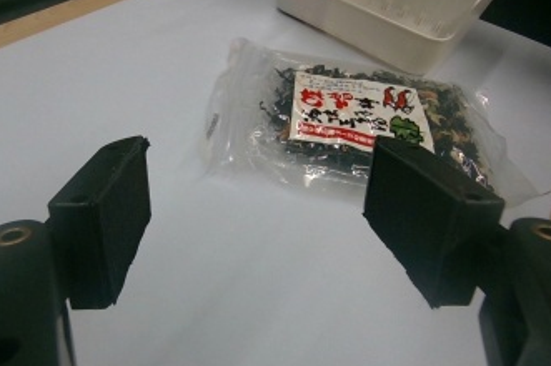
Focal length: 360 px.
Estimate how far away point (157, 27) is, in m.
0.422
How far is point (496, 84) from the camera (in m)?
0.422
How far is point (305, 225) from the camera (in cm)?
27.2
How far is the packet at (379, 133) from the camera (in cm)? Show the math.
Actual span ≈ 28.1 cm
Edges: (210, 100), (510, 160)
Span in pixels = √((510 − 210)² + (160 − 100)²) = 306 px
Depth = focal length × actual span / span in pixels = 360 × 28.1 / 306 = 33.1 cm
